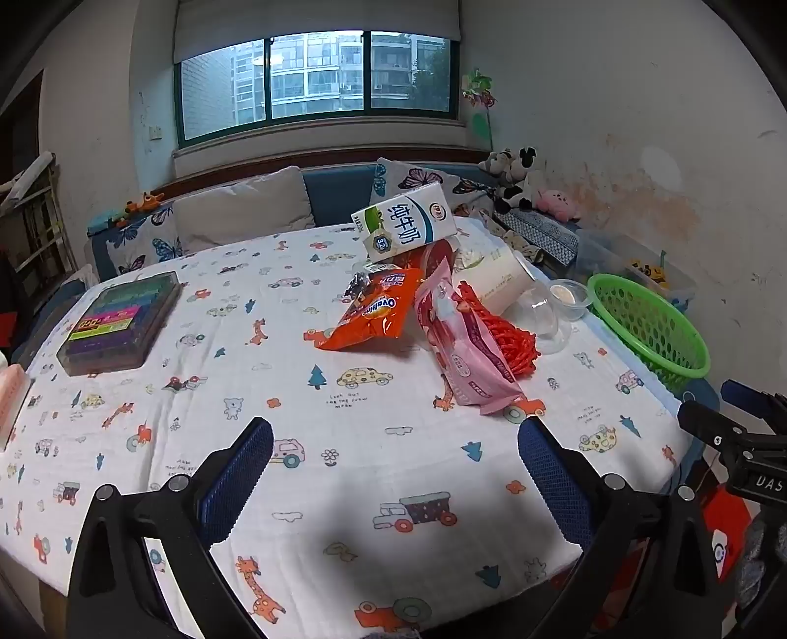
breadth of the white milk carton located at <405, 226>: 2.5 inches
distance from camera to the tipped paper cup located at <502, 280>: 11.4 inches
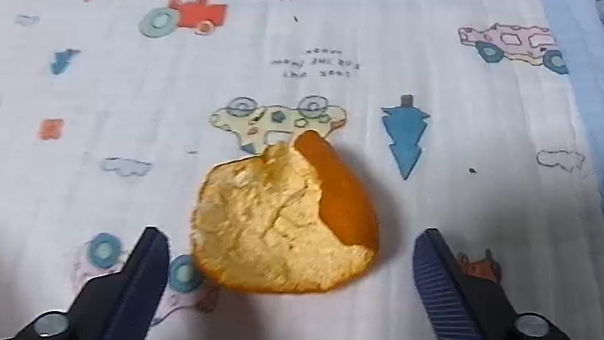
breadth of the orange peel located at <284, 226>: 1.9 inches
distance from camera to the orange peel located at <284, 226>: 4.7 inches
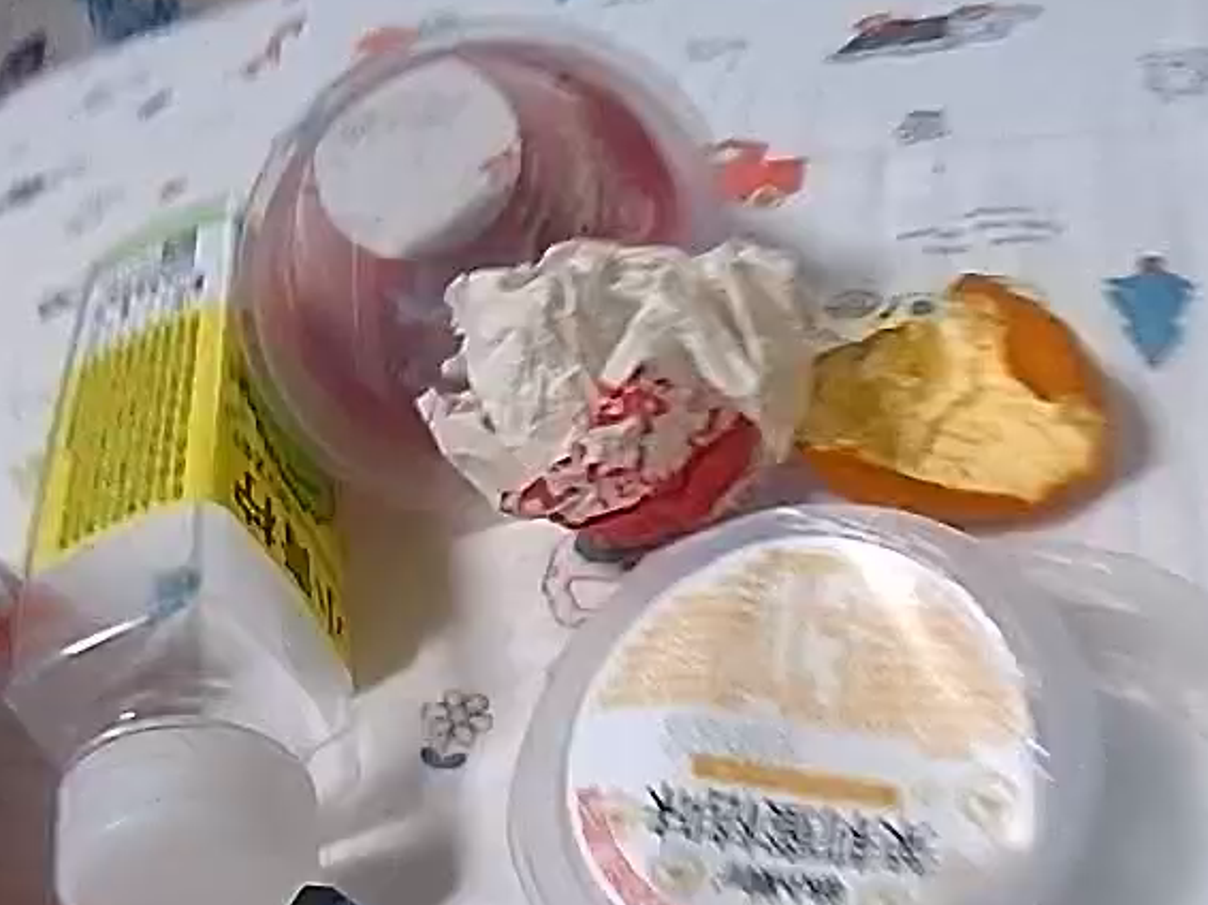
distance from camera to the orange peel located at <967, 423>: 8.4 inches
